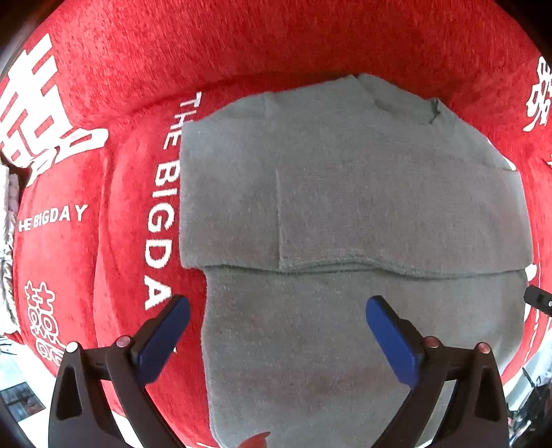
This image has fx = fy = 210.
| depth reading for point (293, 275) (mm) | 163 |
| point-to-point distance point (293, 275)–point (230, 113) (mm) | 181 |
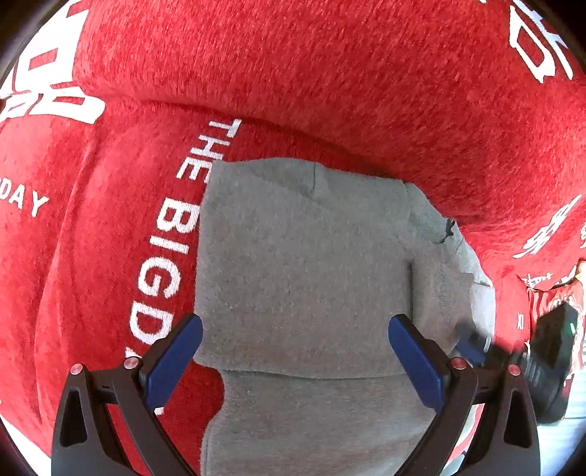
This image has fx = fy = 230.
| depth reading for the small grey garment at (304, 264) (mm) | 189 |
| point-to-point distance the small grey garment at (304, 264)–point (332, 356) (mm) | 83 |
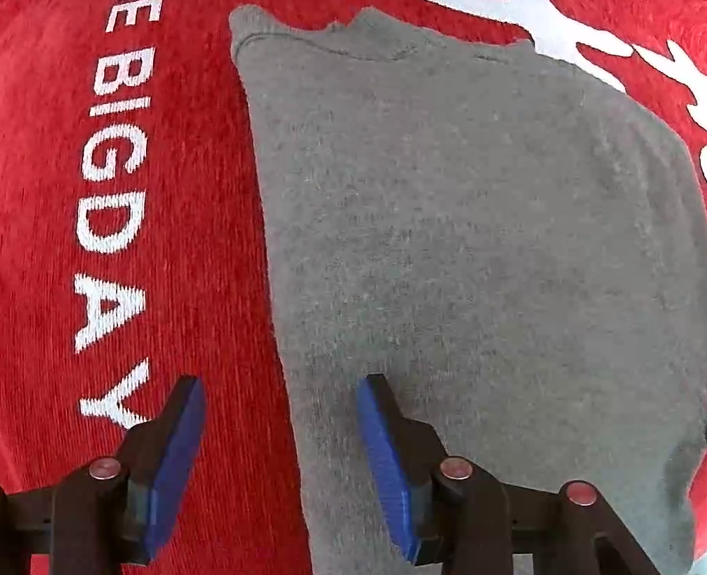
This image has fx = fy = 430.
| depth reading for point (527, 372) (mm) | 135 |
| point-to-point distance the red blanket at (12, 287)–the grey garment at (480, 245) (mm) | 195 |
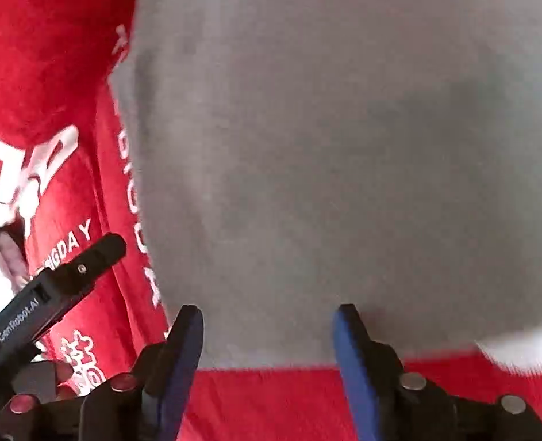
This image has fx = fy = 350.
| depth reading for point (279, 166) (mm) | 154 |
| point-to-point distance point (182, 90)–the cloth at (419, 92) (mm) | 129 |
